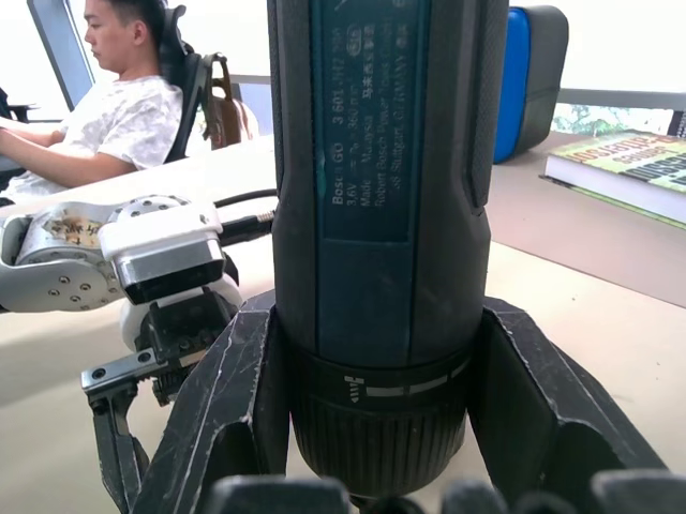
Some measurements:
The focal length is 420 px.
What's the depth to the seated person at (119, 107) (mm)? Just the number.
1139
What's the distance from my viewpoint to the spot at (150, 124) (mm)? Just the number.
1134
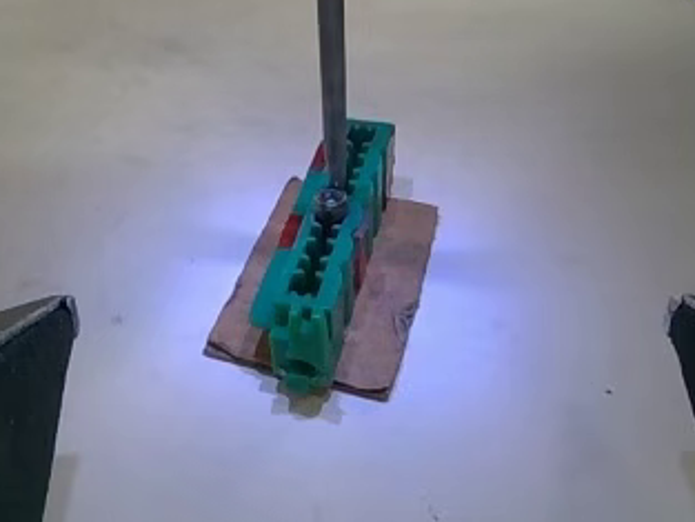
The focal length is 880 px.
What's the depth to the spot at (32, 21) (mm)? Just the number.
186
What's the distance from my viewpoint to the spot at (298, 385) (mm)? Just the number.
119
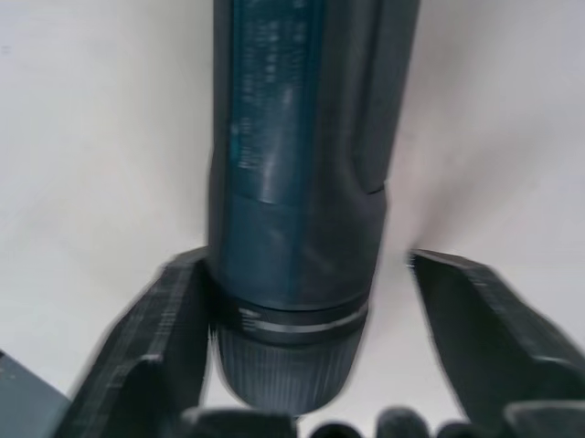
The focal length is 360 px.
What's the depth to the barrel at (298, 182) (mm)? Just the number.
63
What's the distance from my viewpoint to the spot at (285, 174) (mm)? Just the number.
63
